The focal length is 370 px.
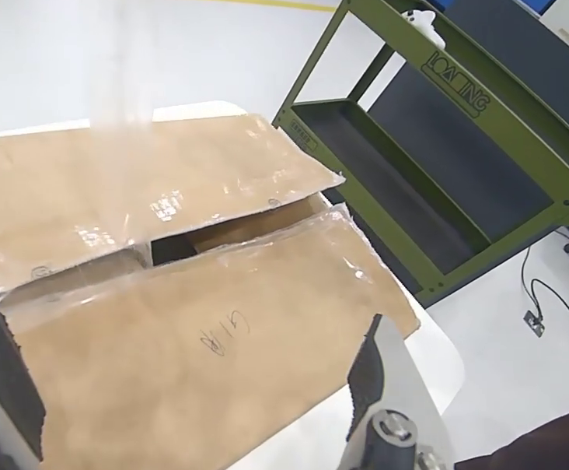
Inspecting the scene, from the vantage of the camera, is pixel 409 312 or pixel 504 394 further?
pixel 504 394

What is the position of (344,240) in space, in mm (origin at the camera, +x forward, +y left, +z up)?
(324, -47, -6)

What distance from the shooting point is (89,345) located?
167mm

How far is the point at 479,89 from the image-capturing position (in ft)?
2.829

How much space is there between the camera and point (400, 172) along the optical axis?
4.302 ft

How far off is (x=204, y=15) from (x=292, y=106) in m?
1.764

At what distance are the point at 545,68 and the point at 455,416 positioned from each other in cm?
110.9

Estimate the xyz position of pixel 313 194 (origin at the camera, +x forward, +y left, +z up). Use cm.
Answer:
(34.2, -2.3, 3.3)

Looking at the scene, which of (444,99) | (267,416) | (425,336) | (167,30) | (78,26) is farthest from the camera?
(167,30)

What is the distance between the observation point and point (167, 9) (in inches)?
91.18

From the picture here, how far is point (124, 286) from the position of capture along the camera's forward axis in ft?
0.649

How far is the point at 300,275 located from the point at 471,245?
107.0 cm

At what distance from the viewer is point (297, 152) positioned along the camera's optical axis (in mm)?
364

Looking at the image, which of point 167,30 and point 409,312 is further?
point 167,30

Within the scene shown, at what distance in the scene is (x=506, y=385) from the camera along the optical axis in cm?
168.0

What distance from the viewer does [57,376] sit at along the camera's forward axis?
149mm

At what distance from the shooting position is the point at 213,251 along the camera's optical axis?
9.86 inches

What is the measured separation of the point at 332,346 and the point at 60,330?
6.72 inches

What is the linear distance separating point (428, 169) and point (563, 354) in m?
1.371

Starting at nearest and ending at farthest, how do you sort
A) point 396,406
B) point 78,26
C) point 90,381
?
point 396,406, point 90,381, point 78,26

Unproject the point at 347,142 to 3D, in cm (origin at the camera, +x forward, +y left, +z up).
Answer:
(126.0, -18.0, 27.5)

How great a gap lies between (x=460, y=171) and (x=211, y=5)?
2.105 metres
